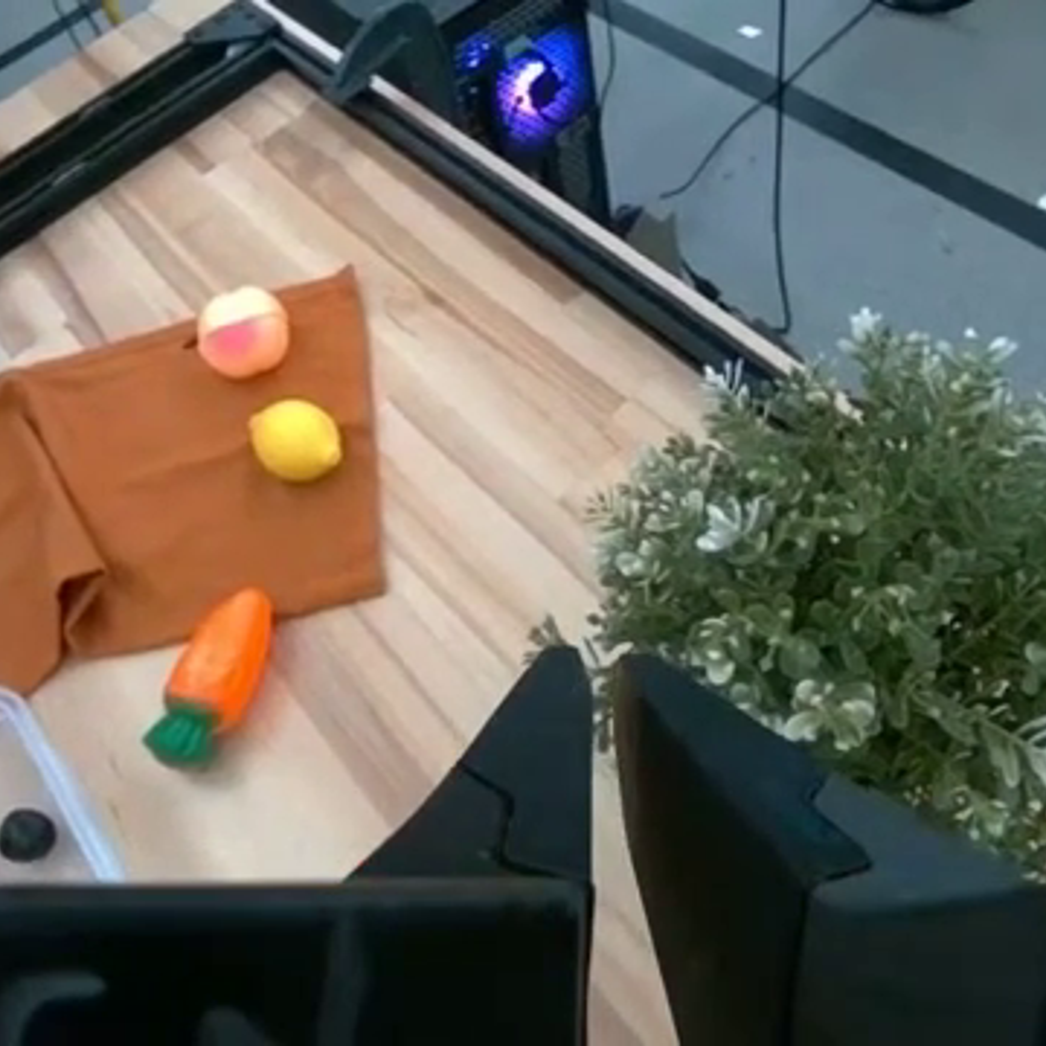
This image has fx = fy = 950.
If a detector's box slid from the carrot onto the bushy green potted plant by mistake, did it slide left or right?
Right.

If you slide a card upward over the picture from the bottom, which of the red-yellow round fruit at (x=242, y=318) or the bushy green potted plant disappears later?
The red-yellow round fruit.

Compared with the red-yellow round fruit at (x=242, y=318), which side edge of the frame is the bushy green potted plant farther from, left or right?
Left.

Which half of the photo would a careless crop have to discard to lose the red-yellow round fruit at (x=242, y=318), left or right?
Left.

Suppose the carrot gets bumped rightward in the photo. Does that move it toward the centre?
Yes.

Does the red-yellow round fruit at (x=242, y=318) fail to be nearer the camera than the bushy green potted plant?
Yes.

